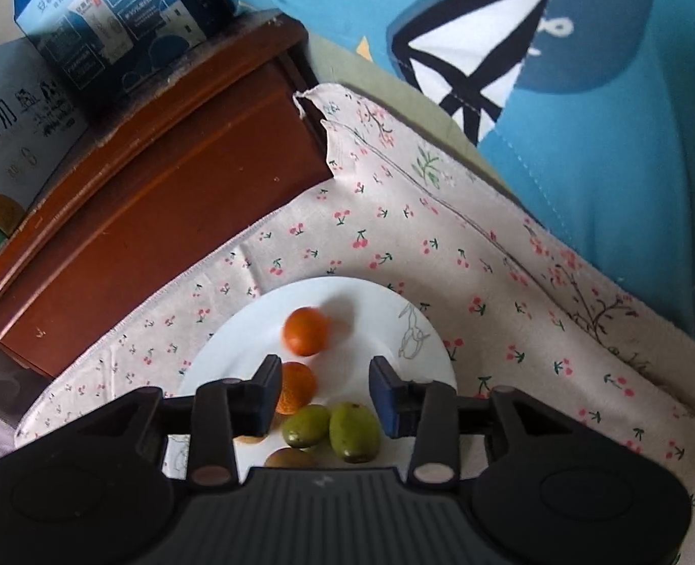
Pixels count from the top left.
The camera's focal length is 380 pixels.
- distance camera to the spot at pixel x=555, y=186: 4 inches
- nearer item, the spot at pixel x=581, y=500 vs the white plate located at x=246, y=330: the spot at pixel x=581, y=500
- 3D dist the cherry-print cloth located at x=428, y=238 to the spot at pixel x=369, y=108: 4 inches
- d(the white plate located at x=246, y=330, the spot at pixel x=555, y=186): 9 inches
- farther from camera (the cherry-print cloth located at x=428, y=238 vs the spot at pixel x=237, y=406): the cherry-print cloth located at x=428, y=238
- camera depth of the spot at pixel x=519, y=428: 3 inches
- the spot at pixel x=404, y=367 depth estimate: 8 inches
